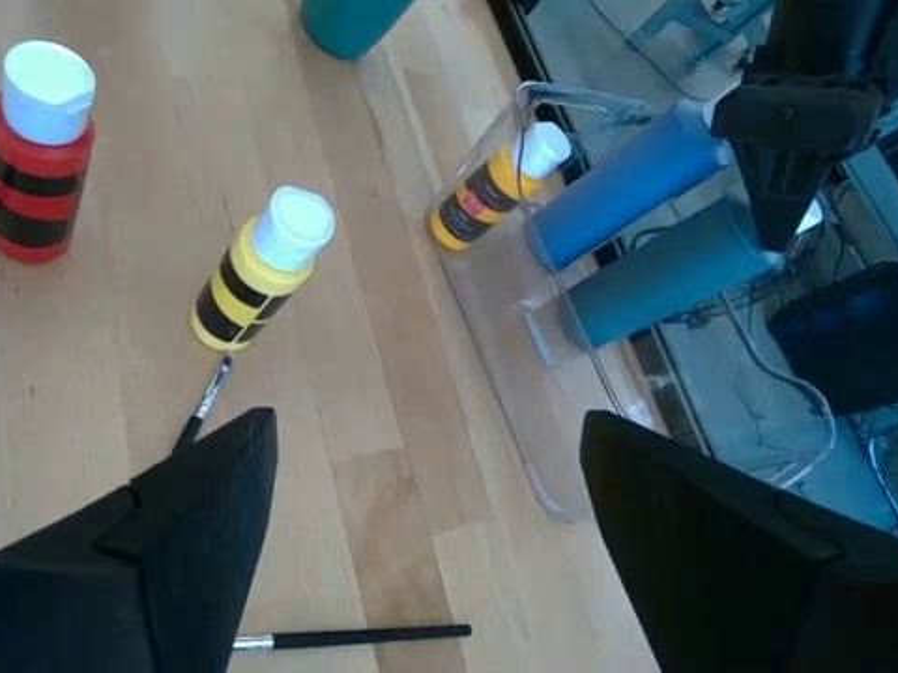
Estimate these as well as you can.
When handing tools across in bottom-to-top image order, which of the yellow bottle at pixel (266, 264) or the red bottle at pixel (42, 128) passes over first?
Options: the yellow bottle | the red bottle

the yellow bottle

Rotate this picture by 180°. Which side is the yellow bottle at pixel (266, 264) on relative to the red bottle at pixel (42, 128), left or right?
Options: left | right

left

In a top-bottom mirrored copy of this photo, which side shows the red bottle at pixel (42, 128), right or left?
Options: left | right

left

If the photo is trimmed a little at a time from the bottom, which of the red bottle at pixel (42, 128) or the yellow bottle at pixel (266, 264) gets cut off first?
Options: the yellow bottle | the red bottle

the yellow bottle

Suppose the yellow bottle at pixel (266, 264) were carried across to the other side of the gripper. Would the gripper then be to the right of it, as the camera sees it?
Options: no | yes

no

